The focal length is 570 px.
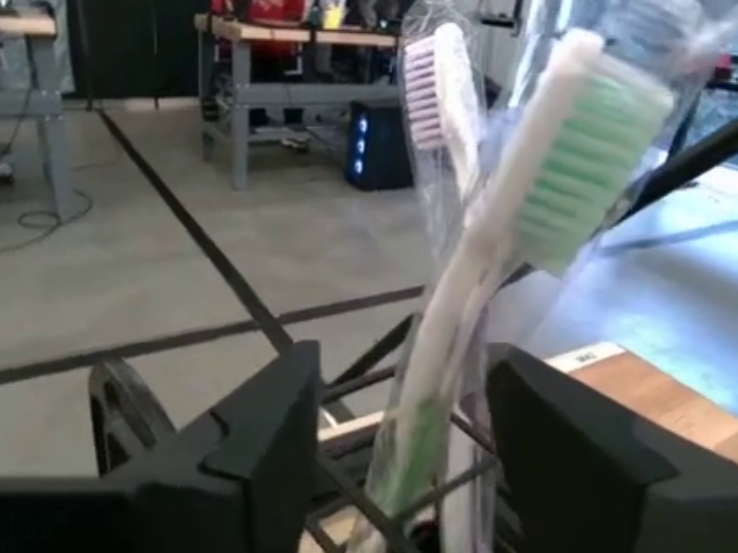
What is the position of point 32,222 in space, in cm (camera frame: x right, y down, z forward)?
(-146.4, -23.7, 242.4)

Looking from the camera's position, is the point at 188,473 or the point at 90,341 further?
the point at 90,341

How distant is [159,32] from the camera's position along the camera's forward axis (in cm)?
431.5

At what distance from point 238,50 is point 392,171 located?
107.4 cm

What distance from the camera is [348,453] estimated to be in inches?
9.69

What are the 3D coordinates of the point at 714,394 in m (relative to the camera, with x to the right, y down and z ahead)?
(1.108, 0.378, 1.870)

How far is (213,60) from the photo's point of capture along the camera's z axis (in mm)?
3150

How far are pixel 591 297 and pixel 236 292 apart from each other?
4.767 feet

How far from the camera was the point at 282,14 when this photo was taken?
3.084 metres

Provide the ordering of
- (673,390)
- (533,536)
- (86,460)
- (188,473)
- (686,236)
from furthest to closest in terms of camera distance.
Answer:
(686,236) > (86,460) > (673,390) > (533,536) > (188,473)

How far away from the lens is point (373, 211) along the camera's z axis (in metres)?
3.027

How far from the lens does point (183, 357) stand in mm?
1714

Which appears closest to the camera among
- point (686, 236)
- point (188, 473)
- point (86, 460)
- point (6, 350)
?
point (188, 473)

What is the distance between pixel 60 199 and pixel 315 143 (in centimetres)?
164.0

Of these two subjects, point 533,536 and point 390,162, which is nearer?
point 533,536

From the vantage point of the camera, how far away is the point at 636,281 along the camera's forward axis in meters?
2.620

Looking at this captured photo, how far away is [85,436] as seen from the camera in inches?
54.18

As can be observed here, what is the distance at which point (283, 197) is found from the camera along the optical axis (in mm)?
3064

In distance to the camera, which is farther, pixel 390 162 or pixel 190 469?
pixel 390 162

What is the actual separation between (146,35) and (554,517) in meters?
4.924

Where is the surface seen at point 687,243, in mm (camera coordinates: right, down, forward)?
(1727, -182, 3145)

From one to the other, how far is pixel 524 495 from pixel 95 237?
8.412ft

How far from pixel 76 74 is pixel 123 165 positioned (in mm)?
1493
